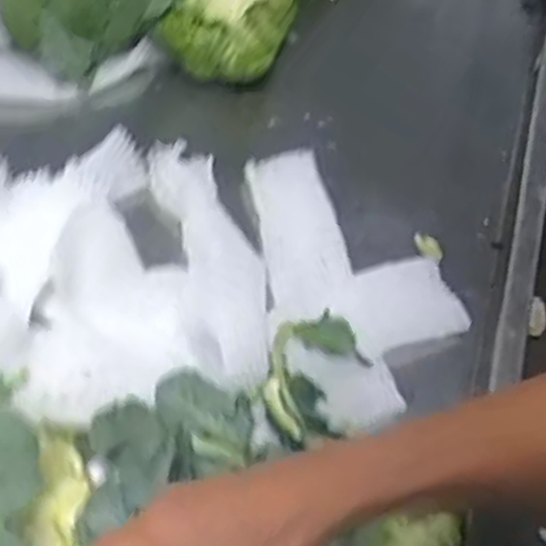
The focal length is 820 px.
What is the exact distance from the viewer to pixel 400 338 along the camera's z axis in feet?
2.103

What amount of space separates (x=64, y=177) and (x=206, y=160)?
5.06 inches

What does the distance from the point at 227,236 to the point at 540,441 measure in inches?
11.95

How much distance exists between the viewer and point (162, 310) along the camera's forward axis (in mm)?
592

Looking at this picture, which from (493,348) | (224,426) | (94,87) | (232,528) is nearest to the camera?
(232,528)

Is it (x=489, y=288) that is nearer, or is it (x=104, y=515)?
(x=104, y=515)

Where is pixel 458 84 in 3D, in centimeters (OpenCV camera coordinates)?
(19.3, -19.9, 89.1)

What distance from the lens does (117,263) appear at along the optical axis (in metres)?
0.582

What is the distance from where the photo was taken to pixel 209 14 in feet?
2.241

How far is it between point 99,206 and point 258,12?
9.50 inches

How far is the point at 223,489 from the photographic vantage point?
0.384 meters

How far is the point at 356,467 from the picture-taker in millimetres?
382

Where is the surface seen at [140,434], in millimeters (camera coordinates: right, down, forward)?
(-89, 108, 538)

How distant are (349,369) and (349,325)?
1.51 inches

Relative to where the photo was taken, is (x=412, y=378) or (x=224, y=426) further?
(x=412, y=378)

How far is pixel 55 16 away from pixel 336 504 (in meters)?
0.475

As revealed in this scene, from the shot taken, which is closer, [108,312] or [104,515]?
[104,515]

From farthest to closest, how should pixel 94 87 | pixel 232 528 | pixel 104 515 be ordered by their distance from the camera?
1. pixel 94 87
2. pixel 104 515
3. pixel 232 528

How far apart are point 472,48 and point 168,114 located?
1.090 feet

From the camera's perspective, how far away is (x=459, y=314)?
651mm

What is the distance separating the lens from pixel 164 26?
0.672m

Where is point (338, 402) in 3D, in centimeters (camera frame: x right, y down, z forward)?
(4.7, 9.5, 60.7)

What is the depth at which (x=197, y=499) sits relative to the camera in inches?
14.98
